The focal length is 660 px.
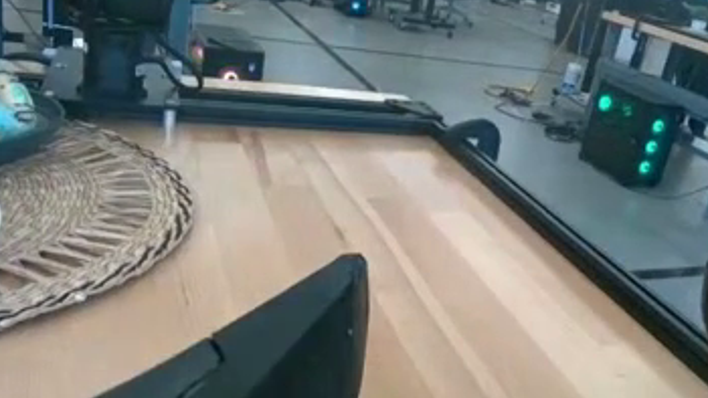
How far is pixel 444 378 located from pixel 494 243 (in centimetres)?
20.7

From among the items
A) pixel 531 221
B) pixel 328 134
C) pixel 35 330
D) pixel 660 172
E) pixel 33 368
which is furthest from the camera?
pixel 660 172

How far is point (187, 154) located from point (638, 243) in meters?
2.695

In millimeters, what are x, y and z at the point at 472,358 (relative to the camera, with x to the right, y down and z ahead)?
(76, 102, 415)

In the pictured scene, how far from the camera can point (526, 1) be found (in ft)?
17.350

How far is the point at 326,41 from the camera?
15.922ft

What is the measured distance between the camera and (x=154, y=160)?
0.628 metres

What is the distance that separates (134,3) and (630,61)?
14.549 ft

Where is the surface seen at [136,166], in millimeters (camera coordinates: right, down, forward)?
(-185, -29, 606)

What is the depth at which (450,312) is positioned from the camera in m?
0.463

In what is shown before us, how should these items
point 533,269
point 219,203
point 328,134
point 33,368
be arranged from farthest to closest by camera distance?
1. point 328,134
2. point 219,203
3. point 533,269
4. point 33,368

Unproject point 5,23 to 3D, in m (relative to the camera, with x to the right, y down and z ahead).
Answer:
(-1.523, -0.783, 3.157)

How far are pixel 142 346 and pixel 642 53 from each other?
459.3cm

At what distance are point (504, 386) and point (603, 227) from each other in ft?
9.339

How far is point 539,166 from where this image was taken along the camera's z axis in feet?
12.135

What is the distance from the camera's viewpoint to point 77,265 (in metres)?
0.448

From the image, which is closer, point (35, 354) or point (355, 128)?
point (35, 354)

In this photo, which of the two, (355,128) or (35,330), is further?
(355,128)

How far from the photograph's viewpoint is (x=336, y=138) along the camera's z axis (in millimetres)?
773

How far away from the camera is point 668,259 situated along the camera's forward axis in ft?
9.115

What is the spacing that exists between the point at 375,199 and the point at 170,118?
0.826 ft

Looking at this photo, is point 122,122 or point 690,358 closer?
point 690,358

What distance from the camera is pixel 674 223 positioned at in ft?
10.523
